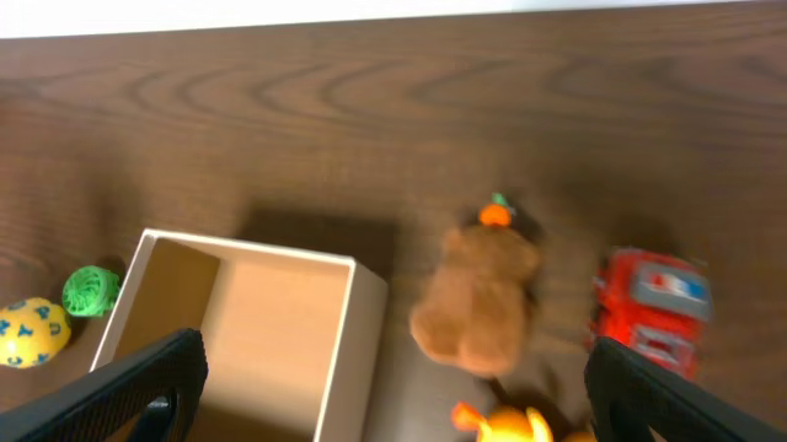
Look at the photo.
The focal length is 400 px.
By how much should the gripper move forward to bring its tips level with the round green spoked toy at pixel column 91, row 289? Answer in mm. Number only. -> 265
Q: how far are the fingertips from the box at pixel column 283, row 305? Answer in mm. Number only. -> 304
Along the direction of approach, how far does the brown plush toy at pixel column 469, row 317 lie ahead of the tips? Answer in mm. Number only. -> 148
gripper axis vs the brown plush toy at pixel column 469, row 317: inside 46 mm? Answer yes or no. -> no
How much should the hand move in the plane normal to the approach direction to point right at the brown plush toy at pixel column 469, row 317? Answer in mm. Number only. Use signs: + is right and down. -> (53, 102)
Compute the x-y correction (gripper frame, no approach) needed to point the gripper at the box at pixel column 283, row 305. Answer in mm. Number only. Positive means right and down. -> (-103, 160)
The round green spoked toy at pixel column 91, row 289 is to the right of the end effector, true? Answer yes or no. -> no
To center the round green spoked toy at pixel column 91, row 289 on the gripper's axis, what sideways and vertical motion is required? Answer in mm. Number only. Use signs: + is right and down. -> (-308, 163)
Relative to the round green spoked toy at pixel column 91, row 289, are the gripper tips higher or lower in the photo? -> lower
